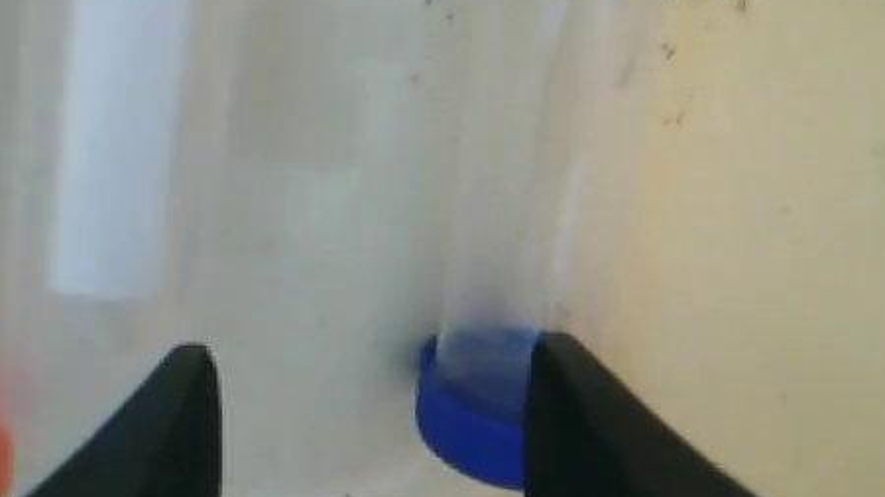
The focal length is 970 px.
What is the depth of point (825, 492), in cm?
21.2
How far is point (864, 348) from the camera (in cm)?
20.1
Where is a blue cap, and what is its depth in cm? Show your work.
Pixel: (472, 409)
Edges: (466, 474), (480, 329)
Span in pixels = sqrt((480 - 466)**2 + (474 - 329)**2) = 146 px
Real span ~ 2.5 cm
Depth = focal length * real span / span in pixels = 970 * 2.5 / 146 = 16.6 cm
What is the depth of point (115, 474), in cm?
8.7
